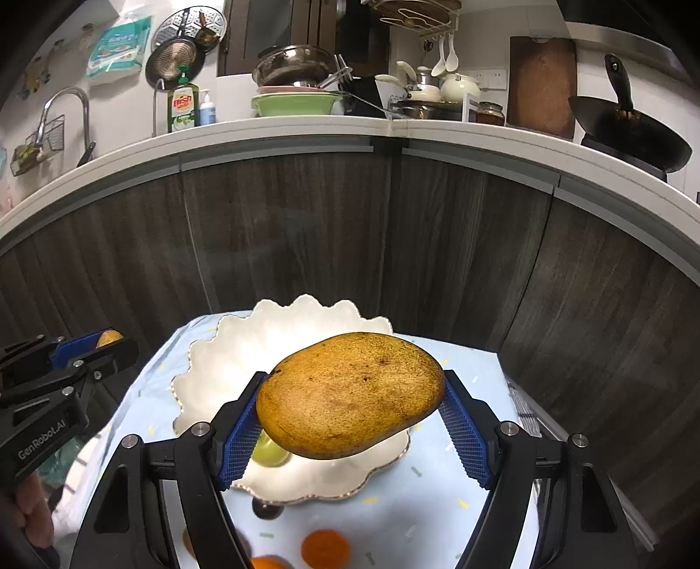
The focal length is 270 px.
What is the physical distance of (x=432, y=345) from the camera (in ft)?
1.357

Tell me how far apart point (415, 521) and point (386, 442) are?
9.5cm

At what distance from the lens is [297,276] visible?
0.602 metres

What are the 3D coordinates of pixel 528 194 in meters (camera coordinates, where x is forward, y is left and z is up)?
(0.297, -0.243, 0.149)

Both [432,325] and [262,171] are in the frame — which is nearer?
[262,171]

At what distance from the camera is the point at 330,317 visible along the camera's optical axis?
0.381m

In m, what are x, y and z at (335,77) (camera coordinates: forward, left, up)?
(0.639, 0.060, 0.717)

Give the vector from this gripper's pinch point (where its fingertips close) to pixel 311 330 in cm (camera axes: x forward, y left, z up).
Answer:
(25.3, 6.3, -0.4)

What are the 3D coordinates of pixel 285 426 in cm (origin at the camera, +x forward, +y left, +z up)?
(8.2, 2.3, -4.2)

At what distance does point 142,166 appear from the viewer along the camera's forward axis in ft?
1.040

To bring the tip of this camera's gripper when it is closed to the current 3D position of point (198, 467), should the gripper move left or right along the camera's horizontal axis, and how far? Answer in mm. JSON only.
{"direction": "left", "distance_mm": 44}

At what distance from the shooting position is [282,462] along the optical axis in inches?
9.64

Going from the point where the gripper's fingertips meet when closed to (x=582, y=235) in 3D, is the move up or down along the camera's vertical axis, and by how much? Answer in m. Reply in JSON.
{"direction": "up", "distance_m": 0.119}

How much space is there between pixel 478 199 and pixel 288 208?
35.7 cm

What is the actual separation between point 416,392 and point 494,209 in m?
0.372

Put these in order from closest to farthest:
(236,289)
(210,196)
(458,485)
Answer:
(458,485) < (210,196) < (236,289)

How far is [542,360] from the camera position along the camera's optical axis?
1.101 ft

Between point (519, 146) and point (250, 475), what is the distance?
1.654 feet

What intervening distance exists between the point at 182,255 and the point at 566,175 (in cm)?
64.5

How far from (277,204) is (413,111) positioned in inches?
30.00

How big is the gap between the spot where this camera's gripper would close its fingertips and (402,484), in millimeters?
196

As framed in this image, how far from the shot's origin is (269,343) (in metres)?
0.371

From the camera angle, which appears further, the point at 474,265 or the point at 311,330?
the point at 474,265

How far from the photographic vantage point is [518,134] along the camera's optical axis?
0.842 ft

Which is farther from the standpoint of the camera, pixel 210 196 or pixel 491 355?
pixel 210 196

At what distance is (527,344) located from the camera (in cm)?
35.9

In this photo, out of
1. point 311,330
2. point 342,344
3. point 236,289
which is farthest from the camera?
point 236,289
